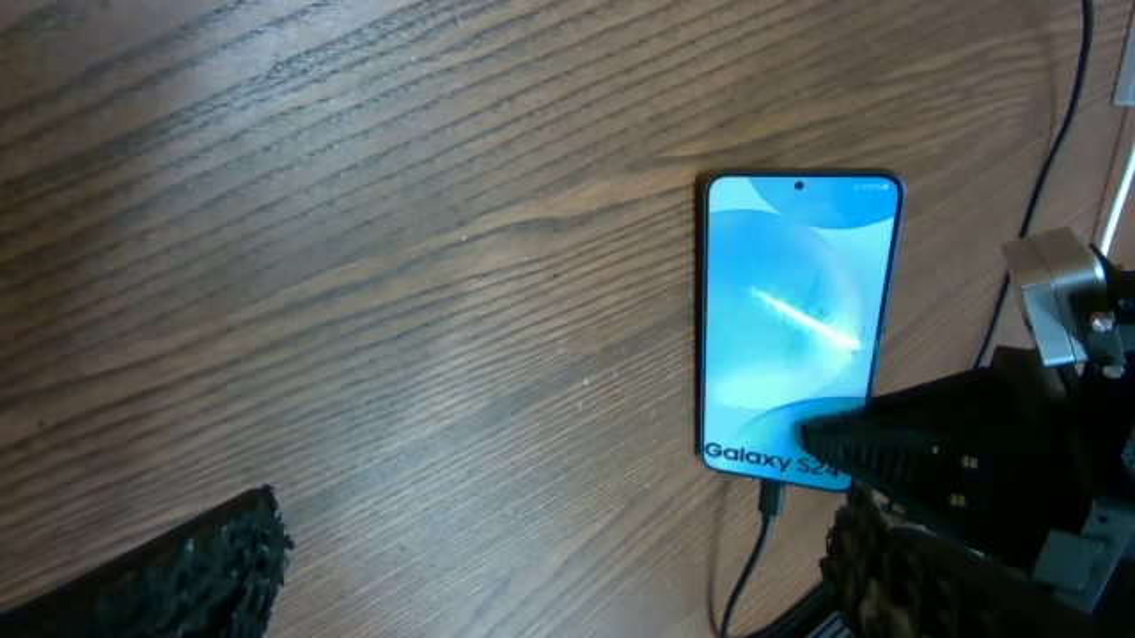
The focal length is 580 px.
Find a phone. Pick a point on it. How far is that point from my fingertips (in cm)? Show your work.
Where the fingertips would meet: pixel (563, 523), depth ≈ 9.5 cm
Phone: pixel (798, 227), depth ≈ 23.7 cm
Forward = object depth - fingertip depth = 23.7 - 9.5 = 14.2 cm
Right of the fingertips ≈ 9.6 cm
Down from the fingertips ≈ -7.2 cm
Distance = √(forward² + right² + down²) = √(14.2² + 9.6² + (-7.2)²) = 18.6 cm
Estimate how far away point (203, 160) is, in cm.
15.4
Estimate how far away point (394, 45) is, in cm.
17.0
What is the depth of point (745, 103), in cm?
24.9
